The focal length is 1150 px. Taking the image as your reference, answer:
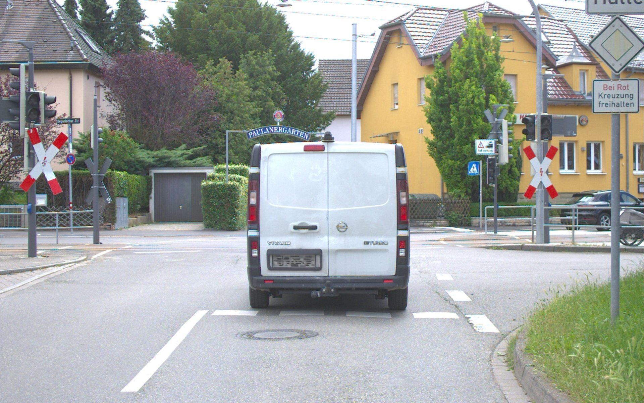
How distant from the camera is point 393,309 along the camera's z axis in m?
13.7

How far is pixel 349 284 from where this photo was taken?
40.3 ft

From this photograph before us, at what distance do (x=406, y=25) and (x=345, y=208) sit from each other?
45940 millimetres

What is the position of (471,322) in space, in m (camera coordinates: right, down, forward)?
(1.64, 1.34, 12.47)

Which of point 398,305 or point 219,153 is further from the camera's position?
point 219,153

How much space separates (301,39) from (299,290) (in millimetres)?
55293

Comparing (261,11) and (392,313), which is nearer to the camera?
(392,313)

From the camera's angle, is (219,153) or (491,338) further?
(219,153)

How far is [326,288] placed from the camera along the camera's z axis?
12300 mm

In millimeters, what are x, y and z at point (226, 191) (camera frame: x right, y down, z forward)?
(-3718, -237, 45989)

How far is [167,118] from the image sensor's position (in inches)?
2096

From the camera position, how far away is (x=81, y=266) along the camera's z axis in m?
20.7

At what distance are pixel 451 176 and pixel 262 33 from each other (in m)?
16.3

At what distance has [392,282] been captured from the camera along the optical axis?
12291 mm

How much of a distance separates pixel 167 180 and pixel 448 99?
13.2 m

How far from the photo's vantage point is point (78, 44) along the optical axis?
5599 cm

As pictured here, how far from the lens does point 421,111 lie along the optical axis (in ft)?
186

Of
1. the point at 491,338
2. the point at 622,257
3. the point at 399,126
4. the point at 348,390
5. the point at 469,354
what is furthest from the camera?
the point at 399,126

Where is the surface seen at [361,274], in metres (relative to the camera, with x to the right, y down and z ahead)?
(0.45, 0.83, 12.41)

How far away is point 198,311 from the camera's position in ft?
43.7

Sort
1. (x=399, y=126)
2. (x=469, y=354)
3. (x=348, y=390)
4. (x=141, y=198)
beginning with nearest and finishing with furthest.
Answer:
1. (x=348, y=390)
2. (x=469, y=354)
3. (x=141, y=198)
4. (x=399, y=126)

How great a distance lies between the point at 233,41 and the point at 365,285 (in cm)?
5240

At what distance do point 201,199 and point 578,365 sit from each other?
4439 cm
